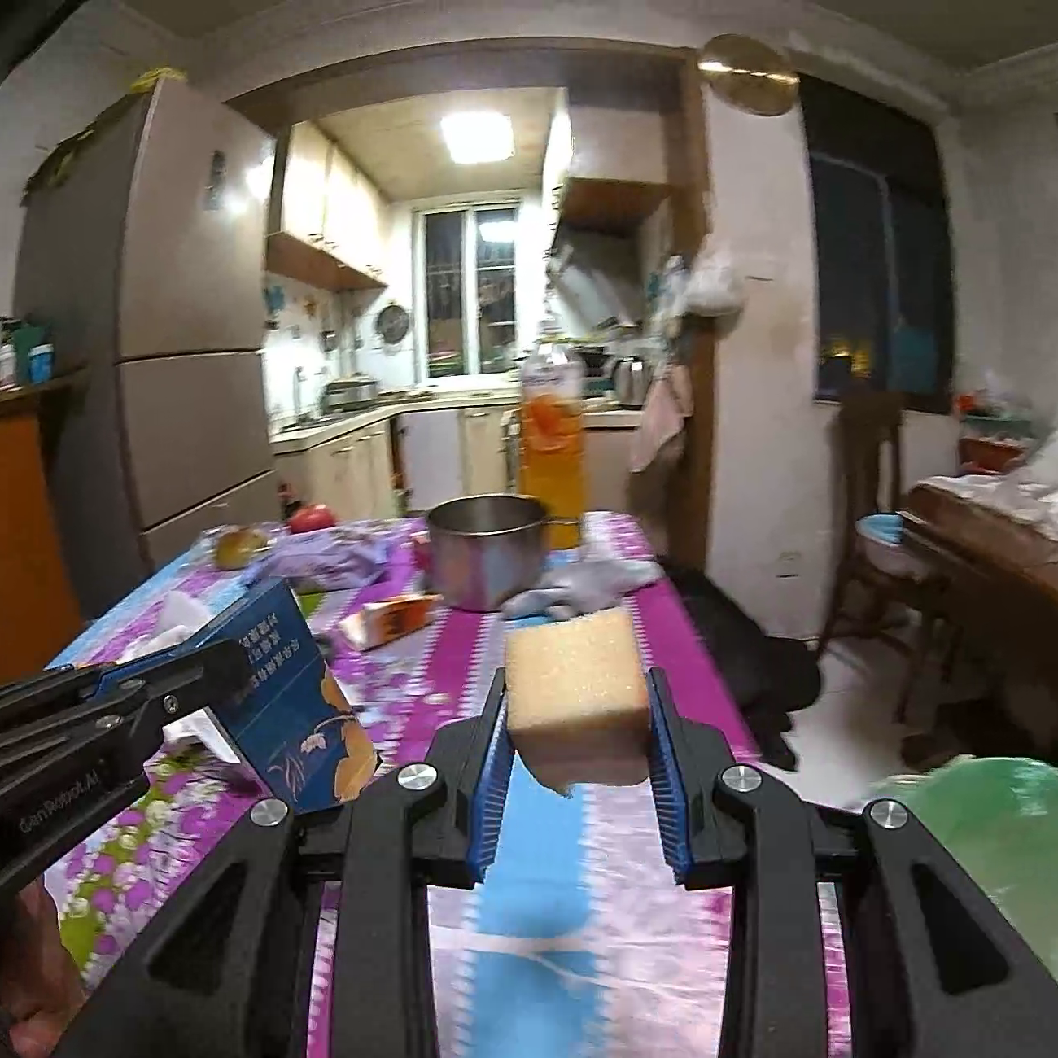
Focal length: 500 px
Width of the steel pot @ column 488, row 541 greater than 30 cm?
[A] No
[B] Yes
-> A
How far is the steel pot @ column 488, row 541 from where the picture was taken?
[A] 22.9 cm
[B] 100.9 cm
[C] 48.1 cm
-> C
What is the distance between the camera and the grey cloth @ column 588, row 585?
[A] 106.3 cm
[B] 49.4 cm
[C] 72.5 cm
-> B
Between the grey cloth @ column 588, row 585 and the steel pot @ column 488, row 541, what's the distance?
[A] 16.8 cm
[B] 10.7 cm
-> B
